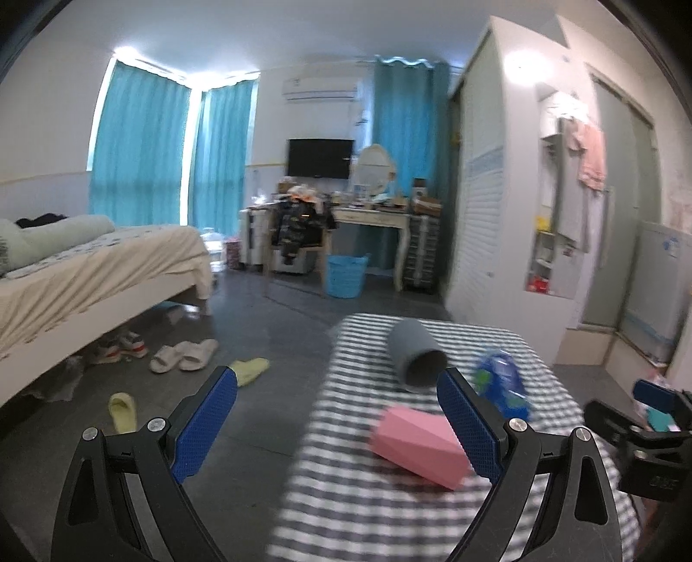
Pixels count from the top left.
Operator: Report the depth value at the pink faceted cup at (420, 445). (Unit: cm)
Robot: 18.3 cm.
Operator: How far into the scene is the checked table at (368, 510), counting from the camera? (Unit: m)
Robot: 0.169 m.
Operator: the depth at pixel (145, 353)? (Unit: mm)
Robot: 1105 mm.
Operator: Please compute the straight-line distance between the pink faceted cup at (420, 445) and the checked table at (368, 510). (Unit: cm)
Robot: 7.3 cm.
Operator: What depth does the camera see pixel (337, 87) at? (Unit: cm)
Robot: 223.6 cm.
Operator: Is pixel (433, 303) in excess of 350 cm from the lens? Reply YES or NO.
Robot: NO.
